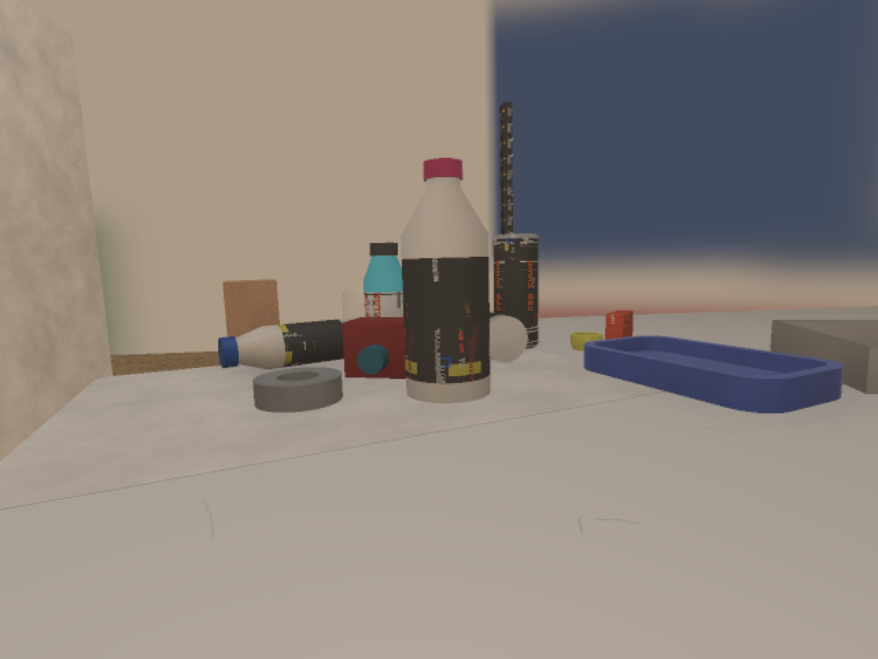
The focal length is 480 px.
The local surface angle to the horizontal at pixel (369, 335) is 90°.
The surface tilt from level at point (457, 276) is 90°.
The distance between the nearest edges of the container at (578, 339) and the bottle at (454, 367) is 7.4 inches.
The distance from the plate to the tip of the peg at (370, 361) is 0.6 inches.
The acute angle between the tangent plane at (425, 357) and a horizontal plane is 90°.
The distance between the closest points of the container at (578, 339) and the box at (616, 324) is 0.4 inches.
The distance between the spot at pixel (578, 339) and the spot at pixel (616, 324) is 2.1 inches.
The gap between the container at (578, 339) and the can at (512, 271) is 1.4 inches.
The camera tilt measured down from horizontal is 8°.
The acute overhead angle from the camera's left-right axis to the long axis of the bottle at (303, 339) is 35°.
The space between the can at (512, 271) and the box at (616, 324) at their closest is 3.1 inches.
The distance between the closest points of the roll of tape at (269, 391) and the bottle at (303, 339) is 3.2 inches.
